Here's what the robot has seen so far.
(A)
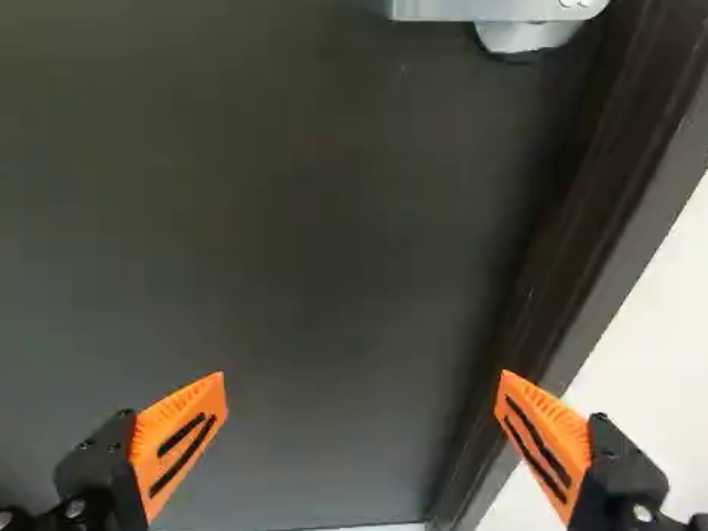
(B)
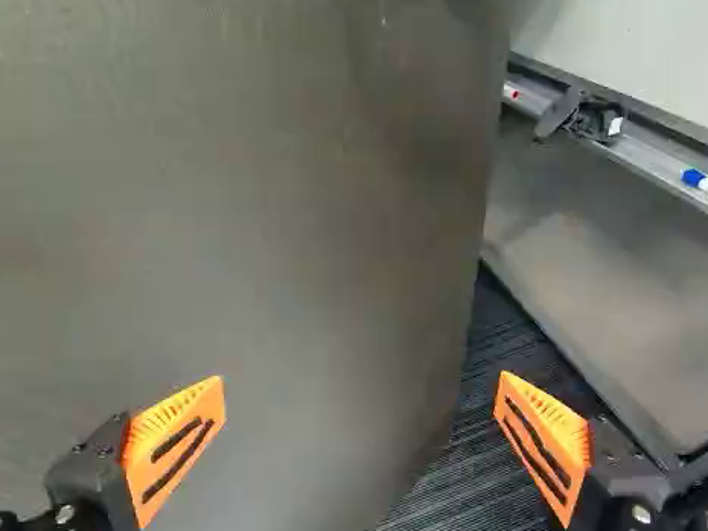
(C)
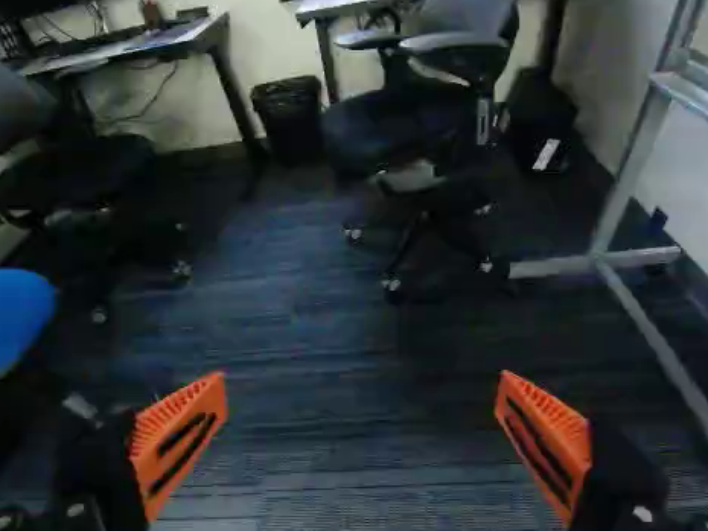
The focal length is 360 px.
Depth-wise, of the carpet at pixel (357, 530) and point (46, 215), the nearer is the carpet at pixel (357, 530).
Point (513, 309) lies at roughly 122.0 cm from the camera.
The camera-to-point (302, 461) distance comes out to 93.7 cm.
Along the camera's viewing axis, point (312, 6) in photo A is 26.0 cm out.
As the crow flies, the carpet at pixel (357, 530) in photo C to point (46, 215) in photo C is 145.7 cm.
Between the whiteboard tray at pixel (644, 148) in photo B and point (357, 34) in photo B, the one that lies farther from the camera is the whiteboard tray at pixel (644, 148) in photo B.
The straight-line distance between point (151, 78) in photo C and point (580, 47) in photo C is 222.6 cm.
